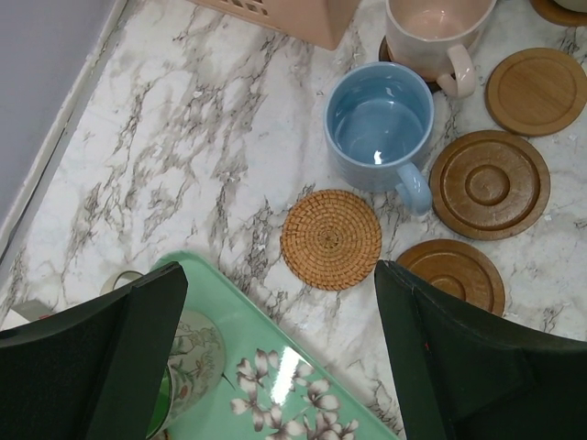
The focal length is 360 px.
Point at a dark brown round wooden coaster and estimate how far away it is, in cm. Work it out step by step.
Pixel: (451, 265)
Opposite edges: (414, 247), (503, 291)
Span in the image = √((503 - 414)² + (291 - 247)²) = 99 px
Actual span ≈ 9.2 cm
Depth = focal length × actual span / span in the image = 360 × 9.2 / 99 = 33.5 cm
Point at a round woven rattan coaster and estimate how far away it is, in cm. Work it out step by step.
Pixel: (331, 236)
Opposite edges: (284, 225), (379, 253)
Span in the image = √((379 - 284)² + (253 - 225)²) = 99 px
Actual span ≈ 10.5 cm
Depth = focal length × actual span / span in the image = 360 × 10.5 / 99 = 38.2 cm
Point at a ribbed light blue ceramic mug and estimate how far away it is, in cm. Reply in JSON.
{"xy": [380, 107], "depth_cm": 36.2}
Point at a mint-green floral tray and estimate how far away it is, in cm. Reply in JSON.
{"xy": [278, 396], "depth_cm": 38.0}
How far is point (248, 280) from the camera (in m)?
0.40
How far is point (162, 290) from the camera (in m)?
0.12
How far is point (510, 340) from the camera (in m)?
0.07
